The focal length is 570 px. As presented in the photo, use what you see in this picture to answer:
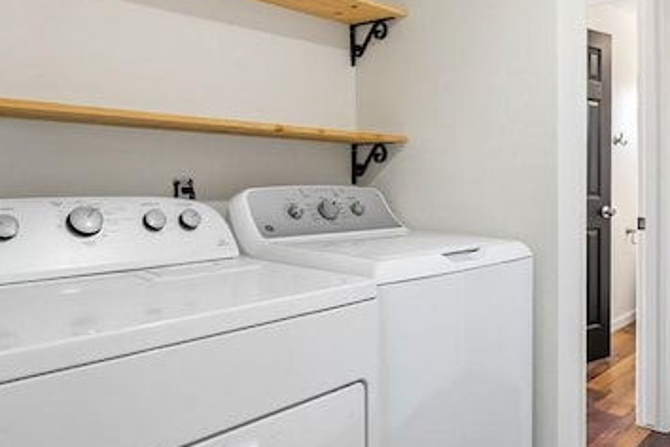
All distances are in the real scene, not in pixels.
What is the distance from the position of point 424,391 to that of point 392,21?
133cm

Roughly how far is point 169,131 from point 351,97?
0.73 meters

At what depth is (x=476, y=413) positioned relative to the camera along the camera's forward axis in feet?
4.68

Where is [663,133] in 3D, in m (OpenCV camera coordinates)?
(1.42, -0.39, 2.25)

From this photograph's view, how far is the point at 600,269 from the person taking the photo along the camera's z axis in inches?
126

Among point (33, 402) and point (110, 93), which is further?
point (110, 93)

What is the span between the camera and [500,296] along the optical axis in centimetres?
148

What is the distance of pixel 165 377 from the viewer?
0.90 meters

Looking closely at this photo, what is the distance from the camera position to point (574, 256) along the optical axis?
166 cm

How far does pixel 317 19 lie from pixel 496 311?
4.03 feet

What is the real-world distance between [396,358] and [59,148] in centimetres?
102

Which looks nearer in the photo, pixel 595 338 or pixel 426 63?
pixel 426 63

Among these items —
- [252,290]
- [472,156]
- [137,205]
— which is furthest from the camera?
[472,156]

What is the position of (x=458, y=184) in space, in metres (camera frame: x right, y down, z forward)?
(0.42, -0.13, 1.84)

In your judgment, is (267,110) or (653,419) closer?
(267,110)

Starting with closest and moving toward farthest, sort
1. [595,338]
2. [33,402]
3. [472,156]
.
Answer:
[33,402] < [472,156] < [595,338]

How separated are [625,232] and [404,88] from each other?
2524 mm

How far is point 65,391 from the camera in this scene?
82 cm

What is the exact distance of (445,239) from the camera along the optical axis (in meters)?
1.63

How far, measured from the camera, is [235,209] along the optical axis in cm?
170

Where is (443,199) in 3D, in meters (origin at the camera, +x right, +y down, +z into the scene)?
(0.37, -0.08, 1.89)

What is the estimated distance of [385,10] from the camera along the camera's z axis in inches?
74.4

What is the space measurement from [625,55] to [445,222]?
2630 mm
